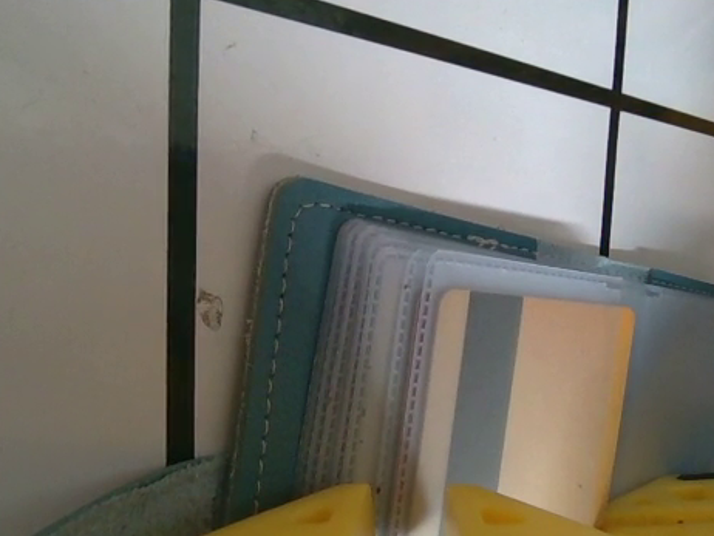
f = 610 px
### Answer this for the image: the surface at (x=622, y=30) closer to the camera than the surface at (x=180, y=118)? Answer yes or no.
No.

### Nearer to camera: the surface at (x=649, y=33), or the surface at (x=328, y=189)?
The surface at (x=328, y=189).

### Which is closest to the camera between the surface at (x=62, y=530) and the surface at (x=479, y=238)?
The surface at (x=62, y=530).

